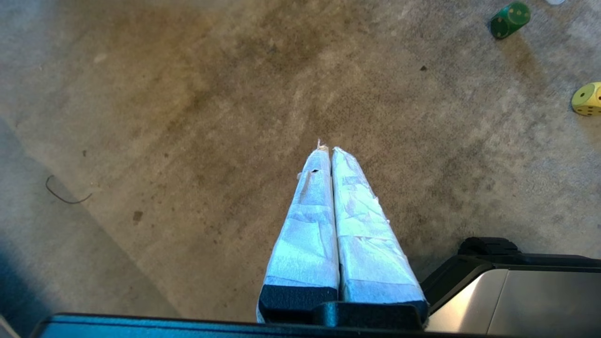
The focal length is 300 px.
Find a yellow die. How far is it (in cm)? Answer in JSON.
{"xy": [587, 96], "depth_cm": 58.3}
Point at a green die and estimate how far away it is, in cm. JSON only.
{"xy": [512, 17], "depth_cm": 57.6}
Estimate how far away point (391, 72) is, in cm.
62.7
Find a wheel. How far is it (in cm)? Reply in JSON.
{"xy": [476, 245], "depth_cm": 54.2}
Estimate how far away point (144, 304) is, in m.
0.615
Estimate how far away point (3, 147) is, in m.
0.630
